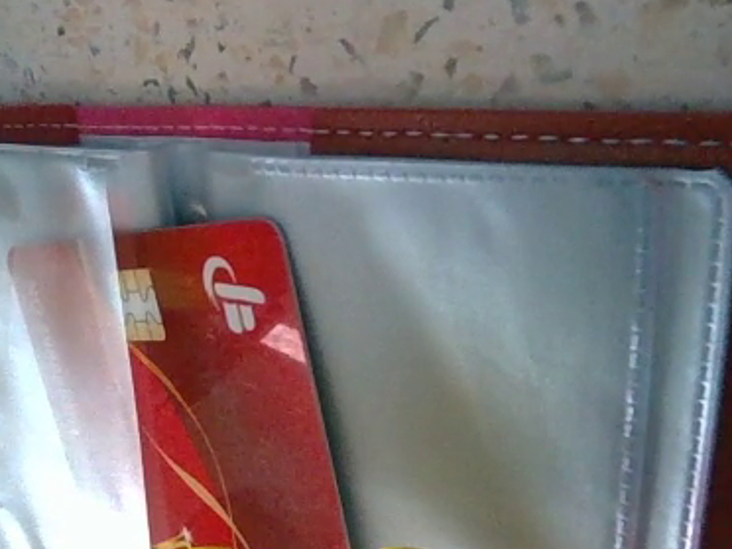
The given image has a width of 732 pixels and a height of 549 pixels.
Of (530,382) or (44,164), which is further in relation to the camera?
(44,164)

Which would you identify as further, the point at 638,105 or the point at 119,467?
the point at 119,467

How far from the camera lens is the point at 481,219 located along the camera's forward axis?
89mm

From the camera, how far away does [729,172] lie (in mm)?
78

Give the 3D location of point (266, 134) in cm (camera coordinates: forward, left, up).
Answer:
(10.1, 1.3, 1.8)

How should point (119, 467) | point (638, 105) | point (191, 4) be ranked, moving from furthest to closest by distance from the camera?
point (119, 467)
point (191, 4)
point (638, 105)

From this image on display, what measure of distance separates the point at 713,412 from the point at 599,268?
0.02 metres

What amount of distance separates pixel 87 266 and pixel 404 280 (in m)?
0.05

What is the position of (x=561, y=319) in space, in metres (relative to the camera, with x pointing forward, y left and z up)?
(0.088, -0.022, -0.005)

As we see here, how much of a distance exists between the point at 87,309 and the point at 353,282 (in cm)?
4.9

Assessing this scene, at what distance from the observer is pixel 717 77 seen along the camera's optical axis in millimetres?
78

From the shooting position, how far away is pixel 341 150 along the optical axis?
9.7cm

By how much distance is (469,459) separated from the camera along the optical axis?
99 mm

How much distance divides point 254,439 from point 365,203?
0.04 meters

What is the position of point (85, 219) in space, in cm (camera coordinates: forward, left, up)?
(11.5, 4.3, 0.8)

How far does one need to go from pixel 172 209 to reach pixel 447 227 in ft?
0.14

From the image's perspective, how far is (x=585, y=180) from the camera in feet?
0.27

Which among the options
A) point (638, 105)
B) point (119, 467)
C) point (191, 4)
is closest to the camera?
point (638, 105)

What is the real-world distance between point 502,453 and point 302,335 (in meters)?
0.03

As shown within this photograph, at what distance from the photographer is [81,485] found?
135mm

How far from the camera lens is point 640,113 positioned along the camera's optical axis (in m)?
0.08

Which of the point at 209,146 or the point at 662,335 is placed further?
the point at 209,146

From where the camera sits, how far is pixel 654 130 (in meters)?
0.08
